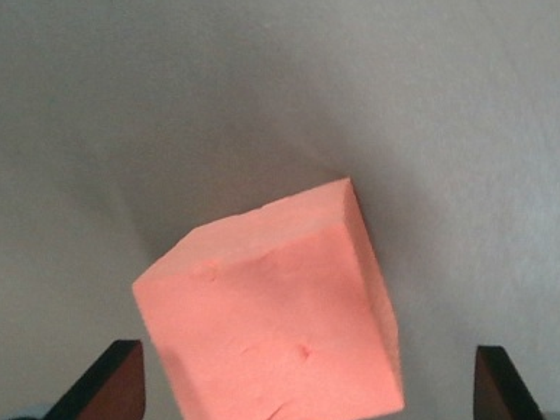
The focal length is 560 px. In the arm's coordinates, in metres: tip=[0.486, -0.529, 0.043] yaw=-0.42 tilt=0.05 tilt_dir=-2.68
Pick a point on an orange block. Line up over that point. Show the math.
Orange block: at (271, 335)
Where the gripper would land: (310, 377)
Gap right in the image ~ -0.010 m
Gap up in the image ~ 0.017 m
Image right, in the arm's axes = (cos(yaw), sin(yaw)) = (cos(-0.42), sin(-0.42)) = (0.913, -0.408)
Image up, in the arm's axes = (-sin(yaw), cos(yaw)) = (0.408, 0.913)
Move = gap right * image right + gap up * image up = -0.010 * (0.913, -0.408) + 0.017 * (0.408, 0.913) = (-0.002, 0.020) m
Target = tip + move = (0.486, -0.529) + (-0.002, 0.020) = (0.484, -0.509) m
Distance to move = sqrt((-0.002)**2 + 0.020**2) = 0.02010 m
Lined up to begin with (within 0.02 m)? 0.02010 >= 0.02, so no
